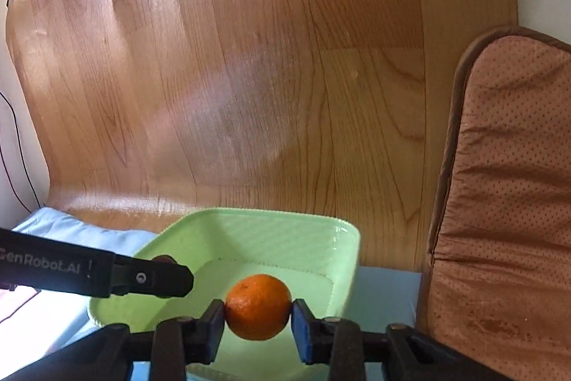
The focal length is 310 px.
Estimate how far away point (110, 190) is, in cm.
46.2
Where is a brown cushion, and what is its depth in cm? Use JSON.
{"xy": [507, 299], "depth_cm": 18.5}
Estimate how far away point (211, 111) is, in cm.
30.4
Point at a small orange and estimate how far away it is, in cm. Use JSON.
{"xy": [258, 304], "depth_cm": 12.8}
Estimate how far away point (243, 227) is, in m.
0.300
